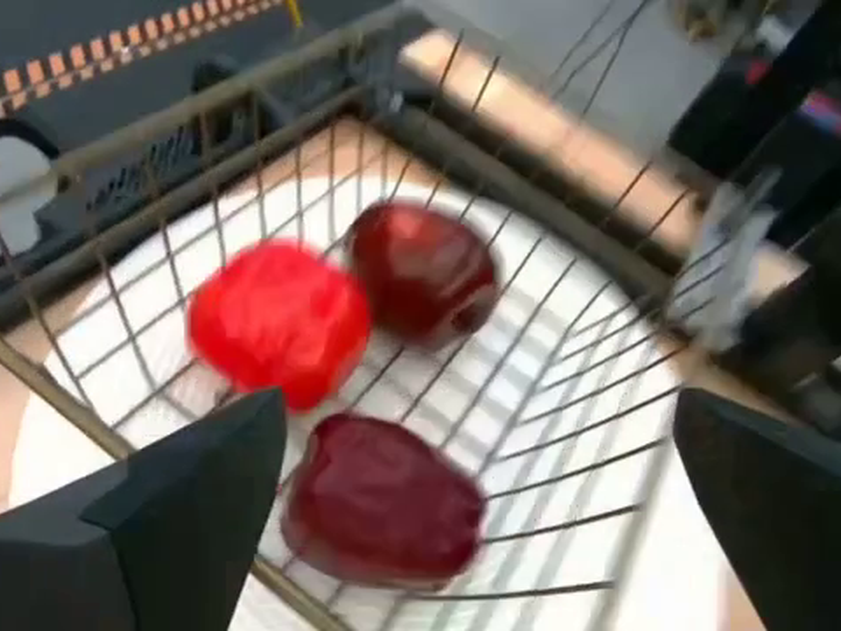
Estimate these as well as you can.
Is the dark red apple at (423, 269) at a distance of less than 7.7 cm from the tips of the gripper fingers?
no
